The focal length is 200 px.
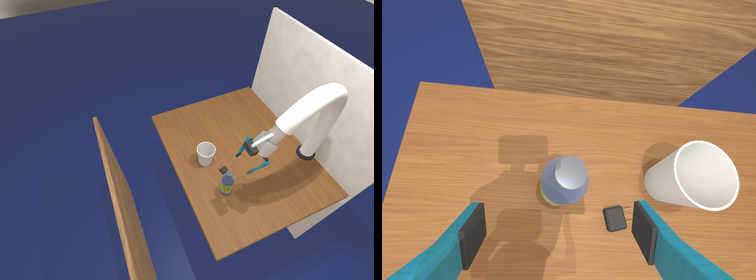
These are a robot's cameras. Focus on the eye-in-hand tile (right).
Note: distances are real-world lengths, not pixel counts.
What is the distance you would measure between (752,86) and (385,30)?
8.352ft

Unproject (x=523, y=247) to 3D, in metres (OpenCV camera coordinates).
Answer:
(-0.067, 0.159, 0.302)

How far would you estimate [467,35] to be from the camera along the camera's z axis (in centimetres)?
133.8

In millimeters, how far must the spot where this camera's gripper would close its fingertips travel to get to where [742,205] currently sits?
420

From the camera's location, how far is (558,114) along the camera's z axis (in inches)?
14.88

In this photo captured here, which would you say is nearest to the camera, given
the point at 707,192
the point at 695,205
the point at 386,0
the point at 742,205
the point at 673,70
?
the point at 695,205

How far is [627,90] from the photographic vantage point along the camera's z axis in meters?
0.89

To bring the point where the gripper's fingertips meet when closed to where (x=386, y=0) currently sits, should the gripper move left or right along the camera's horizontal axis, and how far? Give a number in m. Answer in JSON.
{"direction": "left", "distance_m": 1.192}

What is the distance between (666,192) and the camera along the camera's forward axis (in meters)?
0.29

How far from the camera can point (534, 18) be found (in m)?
0.57

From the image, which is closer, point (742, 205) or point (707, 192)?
point (707, 192)

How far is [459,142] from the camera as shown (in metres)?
0.34

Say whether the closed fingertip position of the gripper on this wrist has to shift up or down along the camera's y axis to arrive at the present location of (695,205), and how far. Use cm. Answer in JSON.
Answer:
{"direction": "down", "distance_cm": 4.0}

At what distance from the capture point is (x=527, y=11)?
0.55 m

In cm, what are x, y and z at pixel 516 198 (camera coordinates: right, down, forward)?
(-8.2, 9.3, 32.2)

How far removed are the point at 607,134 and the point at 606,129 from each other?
0.01 meters

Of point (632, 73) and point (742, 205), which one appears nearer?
point (742, 205)

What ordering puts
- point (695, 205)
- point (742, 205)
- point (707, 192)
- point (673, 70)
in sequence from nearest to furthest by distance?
point (695, 205), point (707, 192), point (742, 205), point (673, 70)

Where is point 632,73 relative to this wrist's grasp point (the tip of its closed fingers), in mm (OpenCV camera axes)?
(247, -297, 670)

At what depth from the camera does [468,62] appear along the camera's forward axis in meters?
1.28

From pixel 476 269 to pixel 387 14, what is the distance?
175.6cm

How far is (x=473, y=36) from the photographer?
134.2 centimetres

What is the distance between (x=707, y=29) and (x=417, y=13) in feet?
5.46

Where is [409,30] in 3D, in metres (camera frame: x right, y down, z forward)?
(-1.011, -0.698, 1.292)

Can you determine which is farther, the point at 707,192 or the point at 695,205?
the point at 707,192

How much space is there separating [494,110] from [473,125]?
43mm

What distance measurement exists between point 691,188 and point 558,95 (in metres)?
0.28
